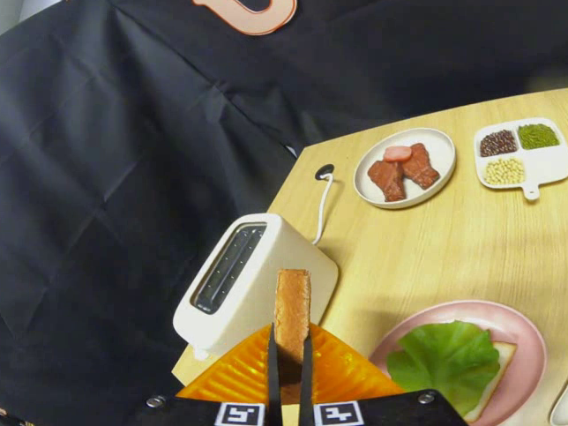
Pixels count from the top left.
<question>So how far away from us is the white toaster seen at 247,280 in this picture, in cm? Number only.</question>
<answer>31.4</answer>
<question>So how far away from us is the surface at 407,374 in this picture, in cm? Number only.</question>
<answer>24.4</answer>
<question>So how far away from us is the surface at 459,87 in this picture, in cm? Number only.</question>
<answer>54.5</answer>
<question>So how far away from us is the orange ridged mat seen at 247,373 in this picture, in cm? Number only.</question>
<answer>9.2</answer>
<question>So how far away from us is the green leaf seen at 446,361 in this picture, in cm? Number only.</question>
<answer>22.6</answer>
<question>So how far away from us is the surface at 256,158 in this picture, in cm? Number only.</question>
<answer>112.5</answer>
